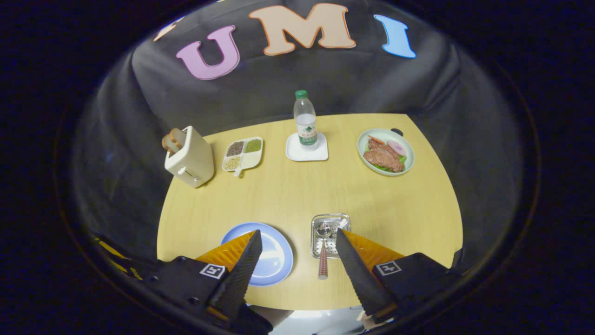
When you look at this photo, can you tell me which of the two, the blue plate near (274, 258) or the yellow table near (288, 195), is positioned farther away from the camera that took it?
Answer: the yellow table
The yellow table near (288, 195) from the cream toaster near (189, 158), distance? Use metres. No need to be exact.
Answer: 0.34 metres
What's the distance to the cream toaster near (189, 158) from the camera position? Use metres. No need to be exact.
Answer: 0.39 metres
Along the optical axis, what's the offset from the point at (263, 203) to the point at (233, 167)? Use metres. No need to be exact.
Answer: 0.07 metres
